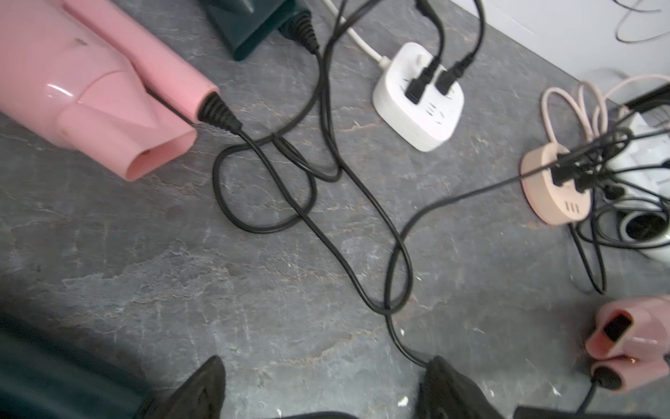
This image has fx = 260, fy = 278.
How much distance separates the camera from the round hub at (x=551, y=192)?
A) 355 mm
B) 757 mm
A

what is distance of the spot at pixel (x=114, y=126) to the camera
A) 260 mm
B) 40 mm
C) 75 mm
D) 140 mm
D

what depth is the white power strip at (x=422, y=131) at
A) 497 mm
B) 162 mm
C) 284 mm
C

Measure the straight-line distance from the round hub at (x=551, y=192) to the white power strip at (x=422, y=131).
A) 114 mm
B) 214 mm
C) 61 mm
B

